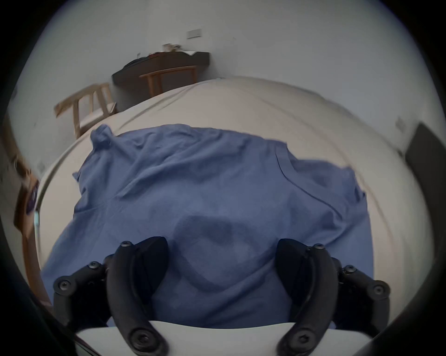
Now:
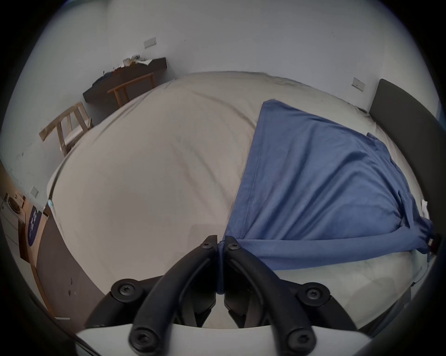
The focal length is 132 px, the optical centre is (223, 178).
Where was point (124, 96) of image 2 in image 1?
[157, 85]
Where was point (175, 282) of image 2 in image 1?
on the gripper
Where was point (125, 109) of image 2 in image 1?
[160, 98]
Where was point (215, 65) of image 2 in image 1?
[266, 73]
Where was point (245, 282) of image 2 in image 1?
on the gripper
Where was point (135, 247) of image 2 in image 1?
out of view
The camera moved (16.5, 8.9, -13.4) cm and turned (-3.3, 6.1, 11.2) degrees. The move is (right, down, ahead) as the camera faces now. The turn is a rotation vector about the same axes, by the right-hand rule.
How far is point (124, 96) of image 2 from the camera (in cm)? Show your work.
Same point in image 1: (157, 85)
Lens distortion: too large to triangulate
Estimated depth ≈ 88.8 cm
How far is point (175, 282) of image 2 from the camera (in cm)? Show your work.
Same point in image 1: it moves with the camera, so can't triangulate
Estimated depth ≈ 4.8 cm
